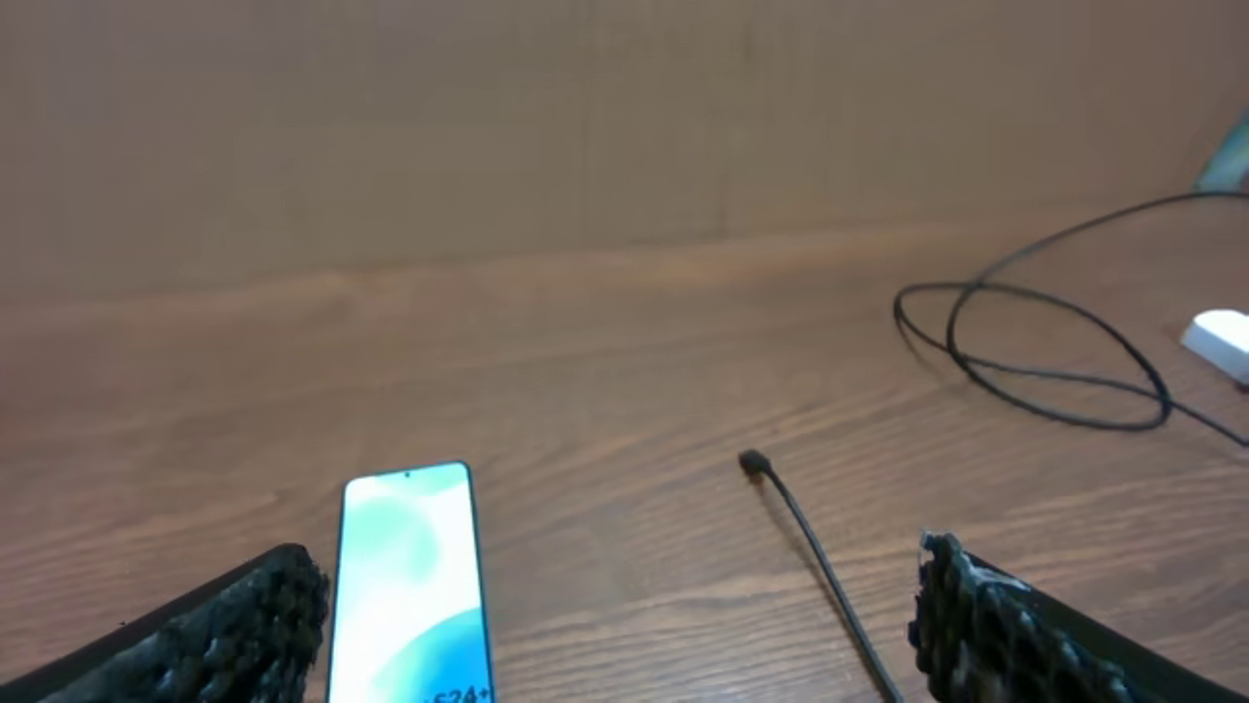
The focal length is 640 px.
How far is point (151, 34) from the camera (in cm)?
44.1
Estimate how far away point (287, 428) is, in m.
0.427
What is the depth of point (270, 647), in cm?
8.4
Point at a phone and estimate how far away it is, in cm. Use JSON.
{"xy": [410, 647], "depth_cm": 30.7}
